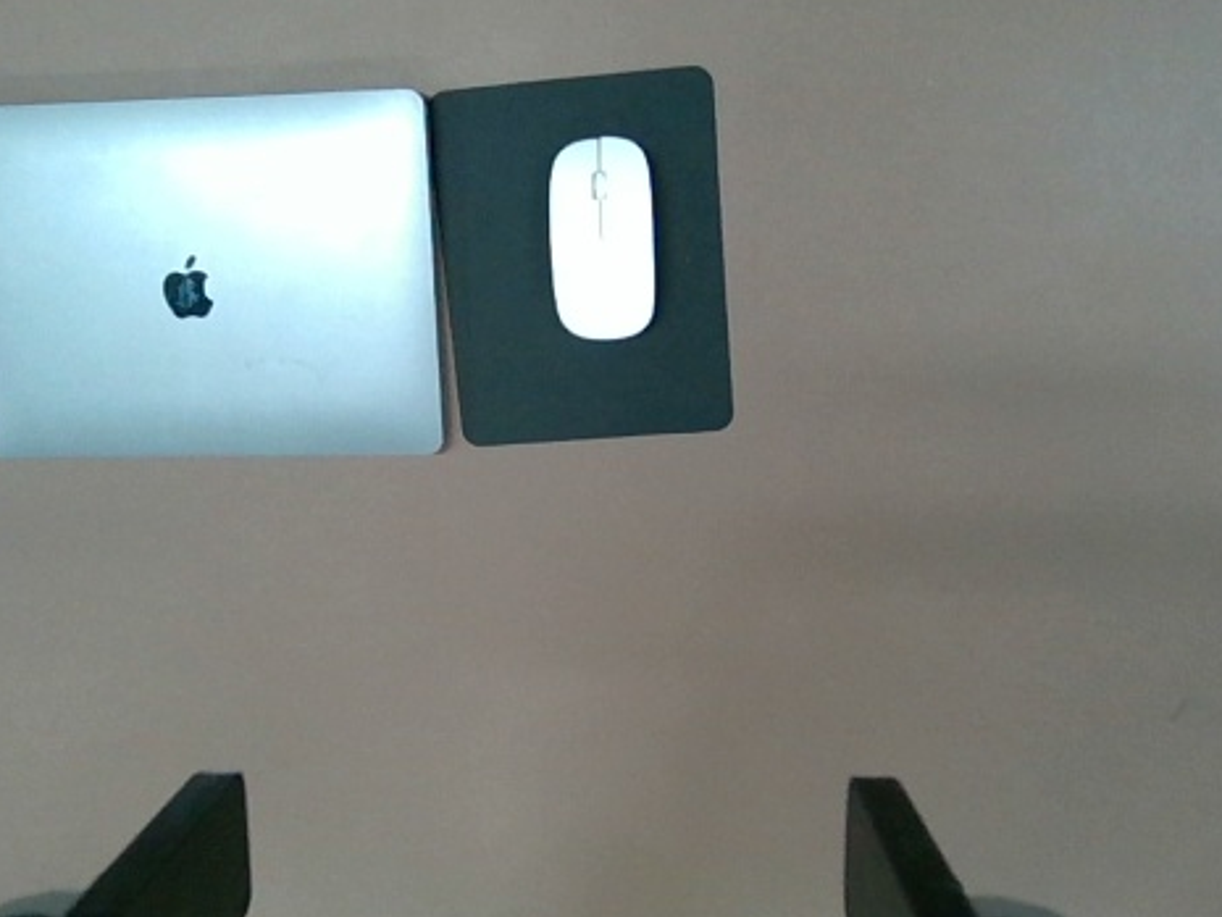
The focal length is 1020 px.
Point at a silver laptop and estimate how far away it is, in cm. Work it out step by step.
Position in the image: (190, 277)
Endpoints: (178, 102), (192, 453)
Size in the image = √((192 - 178)² + (453 - 102)²) = 351 px
Actual size ≈ 20.8 cm
Distance = focal length × actual size / size in the image = 1020 × 20.8 / 351 = 60.4 cm
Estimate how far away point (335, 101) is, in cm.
57.5
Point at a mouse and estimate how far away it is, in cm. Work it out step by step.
Position in the image: (597, 177)
Endpoints: (598, 138), (606, 340)
Size in the image = √((606 - 598)² + (340 - 138)²) = 202 px
Actual size ≈ 11.3 cm
Distance = focal length × actual size / size in the image = 1020 × 11.3 / 202 = 57.1 cm
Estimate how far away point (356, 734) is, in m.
0.662
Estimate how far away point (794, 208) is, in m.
0.579
